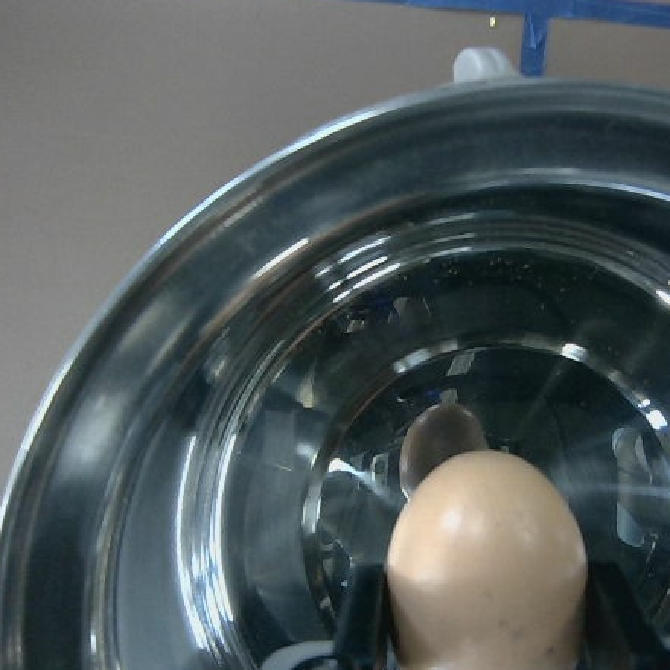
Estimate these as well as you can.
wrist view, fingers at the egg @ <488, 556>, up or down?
up
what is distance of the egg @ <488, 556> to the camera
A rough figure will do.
about 15 centimetres
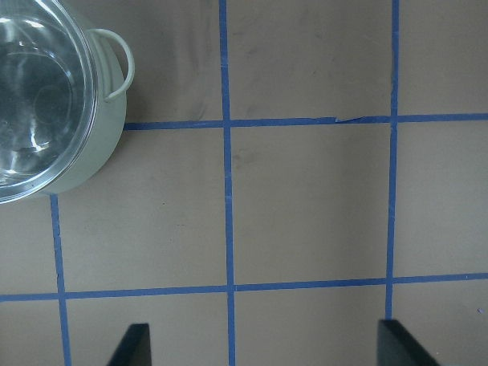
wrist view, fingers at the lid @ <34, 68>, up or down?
up
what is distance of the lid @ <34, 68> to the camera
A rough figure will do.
about 45 centimetres
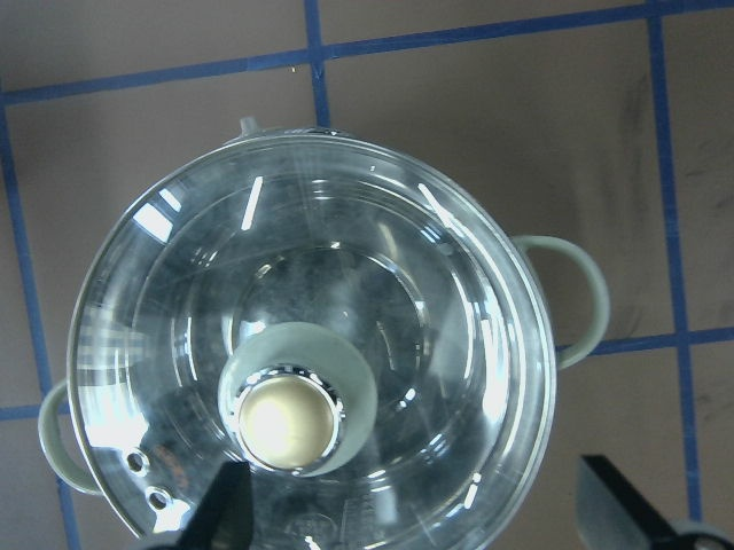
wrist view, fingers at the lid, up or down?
up
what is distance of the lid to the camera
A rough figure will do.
about 35 centimetres
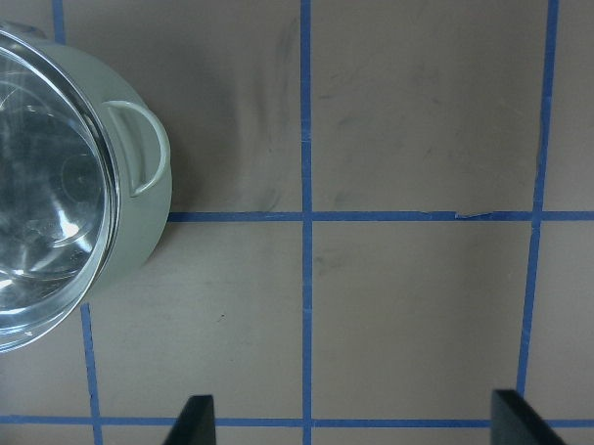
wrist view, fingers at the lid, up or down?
up
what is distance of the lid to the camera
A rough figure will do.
about 43 centimetres
